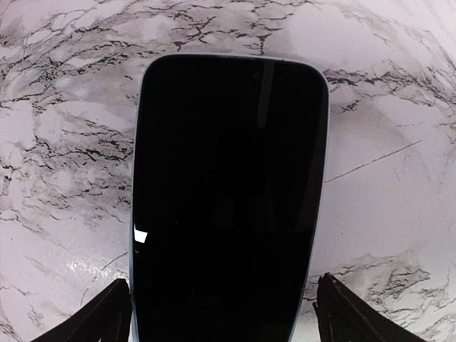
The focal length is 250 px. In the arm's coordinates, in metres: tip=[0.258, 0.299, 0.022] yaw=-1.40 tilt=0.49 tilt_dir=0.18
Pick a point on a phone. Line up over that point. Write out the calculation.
Phone: at (230, 145)
Going straight down, the gripper lands at: (224, 293)
Error right in the picture ≈ 0.003 m
Error up in the picture ≈ 0.059 m
Picture right, in the arm's axes = (cos(yaw), sin(yaw)) = (cos(-1.40), sin(-1.40)) = (0.170, -0.985)
Picture up, in the arm's axes = (-sin(yaw), cos(yaw)) = (0.985, 0.170)
Move = error right × picture right + error up × picture up = 0.003 × (0.170, -0.985) + 0.059 × (0.985, 0.170) = (0.059, 0.007) m
Target = tip + move = (0.258, 0.299) + (0.059, 0.007) = (0.317, 0.306) m
Length of the move = √(0.059² + 0.007²) = 0.059 m
Already lined up (within 0.02 m)? 0.059 ≥ 0.02, so no
